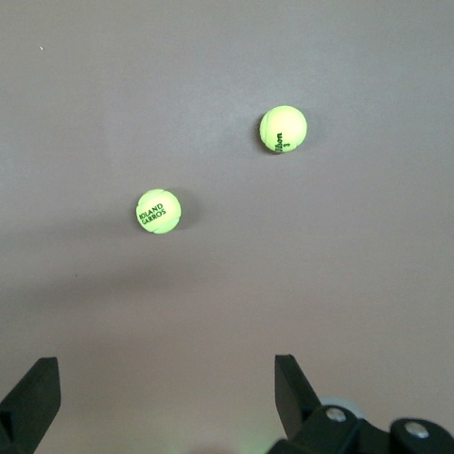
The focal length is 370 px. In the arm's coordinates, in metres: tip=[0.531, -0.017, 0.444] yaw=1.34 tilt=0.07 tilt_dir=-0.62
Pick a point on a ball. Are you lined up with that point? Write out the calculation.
Ball: pixel (285, 122)
Going straight down, the gripper lands at: (188, 217)
Error right in the picture ≈ 0.140 m
Error up in the picture ≈ 0.145 m
Picture right, in the arm's axes = (cos(yaw), sin(yaw)) = (cos(1.34), sin(1.34)) = (0.229, 0.973)
Picture up, in the arm's axes = (-sin(yaw), cos(yaw)) = (-0.973, 0.229)
Move = error right · picture right + error up · picture up = 0.140 · (0.229, 0.973) + 0.145 · (-0.973, 0.229) = (-0.109, 0.169) m
New position = tip + move = (0.531, -0.017) + (-0.109, 0.169) = (0.422, 0.152) m
Distance to move = √((-0.109)² + 0.169²) = 0.201 m
Lined up (within 0.02 m)? 0.201 ≥ 0.02, so no
